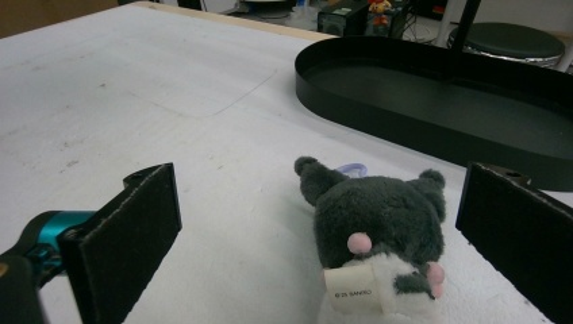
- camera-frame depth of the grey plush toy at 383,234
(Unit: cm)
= 12.7
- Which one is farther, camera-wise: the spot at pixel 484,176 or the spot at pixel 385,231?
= spot at pixel 385,231
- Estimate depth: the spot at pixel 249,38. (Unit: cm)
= 45.2
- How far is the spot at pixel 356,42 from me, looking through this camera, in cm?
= 36.0
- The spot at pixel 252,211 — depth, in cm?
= 20.2
